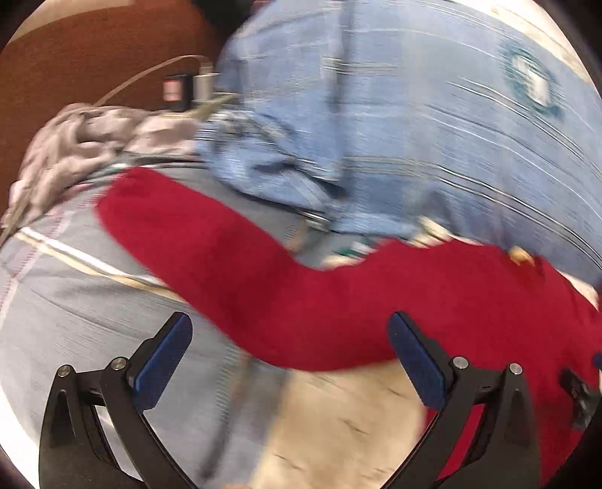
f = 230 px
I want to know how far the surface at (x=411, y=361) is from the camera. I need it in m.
0.079
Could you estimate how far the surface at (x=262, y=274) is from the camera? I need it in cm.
21.3
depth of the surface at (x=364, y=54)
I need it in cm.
22.6
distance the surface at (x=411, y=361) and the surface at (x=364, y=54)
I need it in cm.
34.9
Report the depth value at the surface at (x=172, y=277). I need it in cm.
16.9
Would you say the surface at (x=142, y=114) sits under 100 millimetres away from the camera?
no
